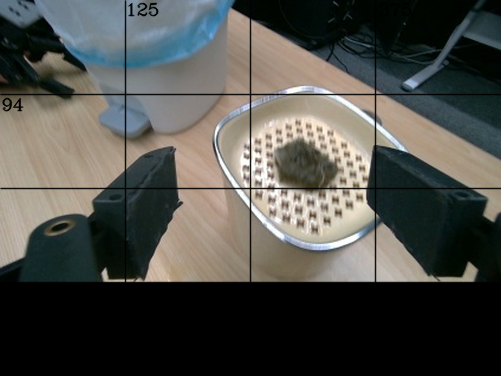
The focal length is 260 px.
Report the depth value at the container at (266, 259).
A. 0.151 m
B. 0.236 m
B
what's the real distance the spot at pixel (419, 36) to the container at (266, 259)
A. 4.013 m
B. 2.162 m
B
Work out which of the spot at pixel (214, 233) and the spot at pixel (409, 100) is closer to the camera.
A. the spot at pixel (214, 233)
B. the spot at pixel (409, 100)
A
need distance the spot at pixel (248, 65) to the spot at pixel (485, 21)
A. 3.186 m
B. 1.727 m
B
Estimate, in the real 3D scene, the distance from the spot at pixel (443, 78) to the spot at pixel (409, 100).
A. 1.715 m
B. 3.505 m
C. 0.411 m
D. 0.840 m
C
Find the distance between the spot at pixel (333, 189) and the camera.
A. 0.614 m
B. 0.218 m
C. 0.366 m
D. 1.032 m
B
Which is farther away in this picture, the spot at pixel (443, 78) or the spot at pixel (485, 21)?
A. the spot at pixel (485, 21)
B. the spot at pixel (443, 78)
B
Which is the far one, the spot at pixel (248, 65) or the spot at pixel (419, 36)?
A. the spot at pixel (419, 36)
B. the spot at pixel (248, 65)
A
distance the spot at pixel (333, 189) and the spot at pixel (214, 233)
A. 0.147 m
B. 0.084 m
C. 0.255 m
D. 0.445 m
A
